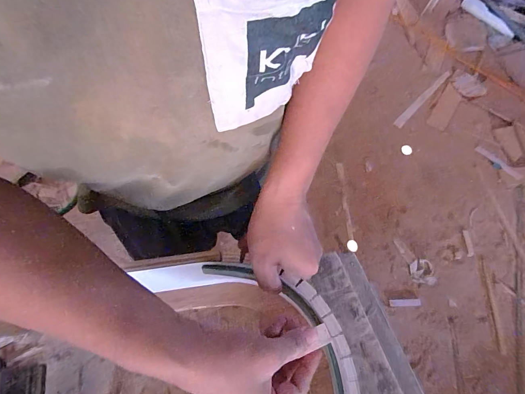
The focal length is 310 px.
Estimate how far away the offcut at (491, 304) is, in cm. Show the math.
Edge pixels: (481, 255), (504, 355)
Actual span ≈ 41.2 cm
Apparent span = sqrt((504 - 481)^2 + (355 - 255)^2) = 103 px
Distance = focal length * actual span / apparent span = 310 * 41.2 / 103 = 124.0 cm
